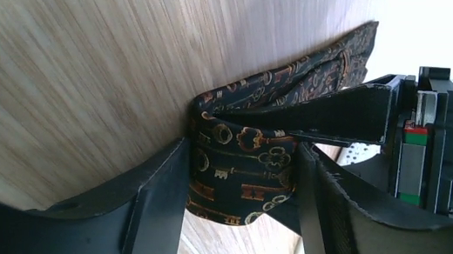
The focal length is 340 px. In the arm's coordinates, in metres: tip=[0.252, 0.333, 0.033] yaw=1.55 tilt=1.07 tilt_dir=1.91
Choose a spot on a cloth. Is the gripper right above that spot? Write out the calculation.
Cloth: pixel (241, 164)
Going straight down, the gripper lands at: (197, 128)
Gap right in the image ≈ -0.012 m (measured parallel to the ground, though from here the point appears right of the landing spot)
Gap up in the image ≈ 0.001 m
Image right, in the arm's axes = (cos(yaw), sin(yaw)) = (cos(1.55), sin(1.55)) = (0.021, 1.000)
Image up, in the arm's axes = (-sin(yaw), cos(yaw)) = (-1.000, 0.021)
Move = gap right · image right + gap up · image up = -0.012 · (0.021, 1.000) + 0.001 · (-1.000, 0.021) = (-0.001, -0.012) m
Target = tip + move = (0.252, 0.333) + (-0.001, -0.012) = (0.251, 0.321) m
Length of the move = √((-0.001)² + (-0.012)²) = 0.012 m
Lined up (within 0.02 m)? 0.012 < 0.02, so yes
